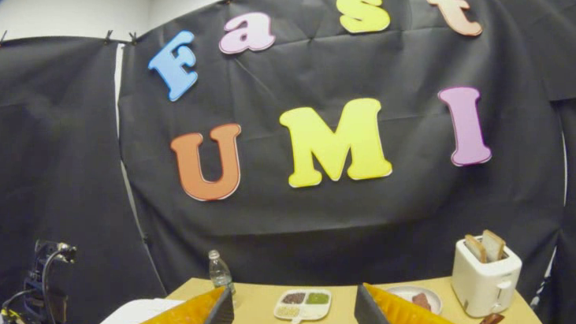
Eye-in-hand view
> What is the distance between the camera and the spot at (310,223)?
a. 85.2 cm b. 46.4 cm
a.
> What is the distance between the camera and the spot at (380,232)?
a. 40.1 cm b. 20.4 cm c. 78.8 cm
c.
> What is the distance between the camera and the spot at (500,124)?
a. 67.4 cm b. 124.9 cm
a.
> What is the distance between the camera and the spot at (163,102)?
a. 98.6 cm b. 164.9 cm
a.
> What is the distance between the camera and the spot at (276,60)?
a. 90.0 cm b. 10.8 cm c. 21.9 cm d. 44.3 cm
a.
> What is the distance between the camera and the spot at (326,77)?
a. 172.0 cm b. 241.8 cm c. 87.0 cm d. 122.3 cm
c.
